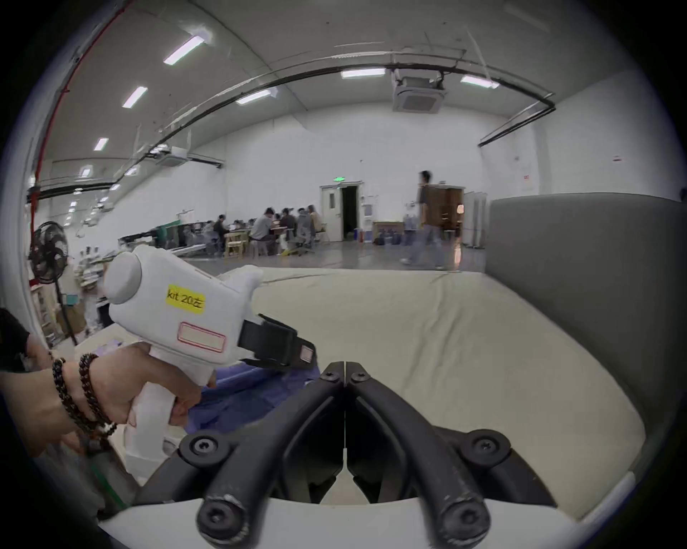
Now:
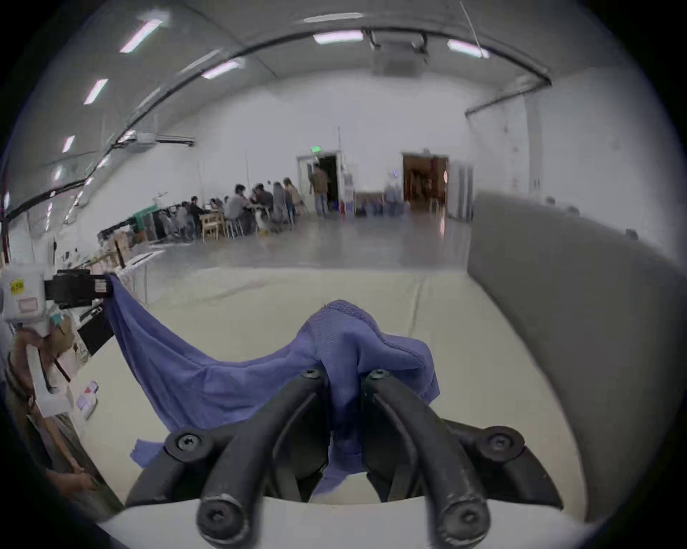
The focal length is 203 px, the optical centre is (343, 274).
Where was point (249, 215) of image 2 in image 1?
[274, 237]
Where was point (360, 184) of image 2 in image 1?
[379, 214]
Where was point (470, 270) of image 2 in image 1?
[488, 270]
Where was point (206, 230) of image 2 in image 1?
[229, 248]
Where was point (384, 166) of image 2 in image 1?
[402, 196]
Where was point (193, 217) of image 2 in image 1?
[218, 234]
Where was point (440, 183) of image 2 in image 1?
[455, 216]
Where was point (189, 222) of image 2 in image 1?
[213, 239]
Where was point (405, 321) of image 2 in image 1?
[436, 299]
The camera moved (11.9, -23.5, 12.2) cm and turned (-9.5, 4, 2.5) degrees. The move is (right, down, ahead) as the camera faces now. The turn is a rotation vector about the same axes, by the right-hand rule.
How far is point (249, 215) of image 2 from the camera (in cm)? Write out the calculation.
Match in image 1: (274, 237)
Lens distortion: too large to triangulate
Depth ≈ 459.1 cm
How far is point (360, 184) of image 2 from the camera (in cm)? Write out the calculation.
Match in image 1: (379, 214)
Lens distortion: small
With the camera's turn undone = (379, 214) rotated by (9.5, -4, -2.5) degrees = (363, 175)
Shift in y = 175 - 184 = -9 px, too small to triangulate
Depth ≈ 628.7 cm
